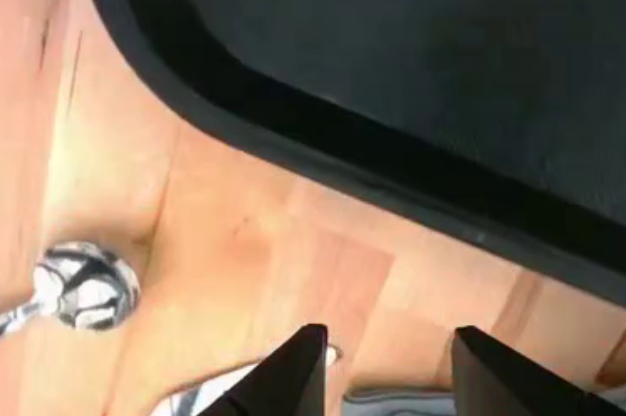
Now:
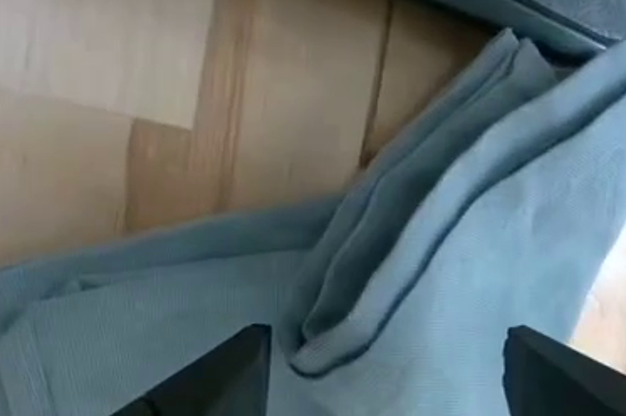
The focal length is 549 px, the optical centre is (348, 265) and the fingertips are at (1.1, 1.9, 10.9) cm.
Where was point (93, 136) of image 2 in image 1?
[428, 335]
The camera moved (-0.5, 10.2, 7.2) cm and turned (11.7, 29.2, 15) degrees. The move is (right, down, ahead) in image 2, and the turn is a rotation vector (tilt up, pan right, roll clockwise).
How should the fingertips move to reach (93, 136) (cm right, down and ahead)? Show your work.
In image 1: (428, 335)
Lens distortion: small
With the camera's turn undone = (428, 335) rotated by (-11.7, -29.2, -15) degrees = (172, 475)
Parallax in y = 475 − 136 = 339 px
Pixels from centre = 475 − 265 = 210 px
Depth = (focal length × move down − pixels from centre × move ahead) / parallax = (549 × 10.2 − 210 × 7.2) / 339 = (5599.8 − 1512) / 339 = 4087.8 / 339 = 12.1 cm
Right of the camera = (x − centre x) × depth / focal length = (93 − 348) × 12.1 / 549 = -5.6 cm
Down from the camera = (y − centre y) × depth / focal length = (136 − 265) × 12.1 / 549 = -2.8 cm
Offset = (right, down, depth) − fingertips = (-5.6, -2.8, 12.1) − (1.1, 1.9, 10.9) = (-6.7, -4.7, 1.2) cm
Would closing now pinch that exact spot? no
